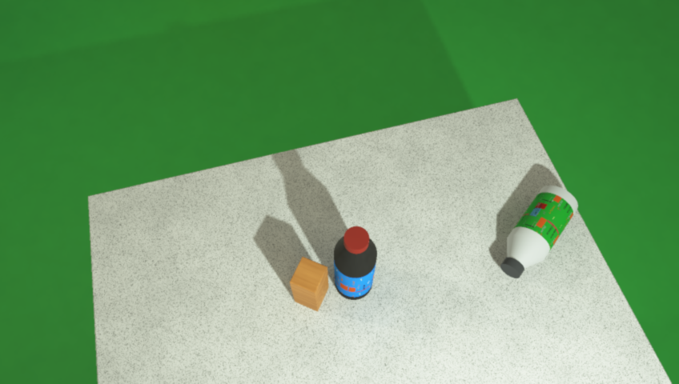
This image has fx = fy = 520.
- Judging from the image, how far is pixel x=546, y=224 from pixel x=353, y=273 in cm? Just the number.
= 29
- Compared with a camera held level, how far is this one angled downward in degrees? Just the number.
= 62
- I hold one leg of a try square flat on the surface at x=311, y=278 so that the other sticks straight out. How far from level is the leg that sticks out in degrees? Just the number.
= 90
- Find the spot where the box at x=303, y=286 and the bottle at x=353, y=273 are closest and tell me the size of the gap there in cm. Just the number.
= 1
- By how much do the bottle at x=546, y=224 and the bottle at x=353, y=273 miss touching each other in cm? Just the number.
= 18
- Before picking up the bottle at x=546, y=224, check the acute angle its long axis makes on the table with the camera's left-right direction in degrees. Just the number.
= 51
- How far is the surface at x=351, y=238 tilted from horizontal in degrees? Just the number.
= 0
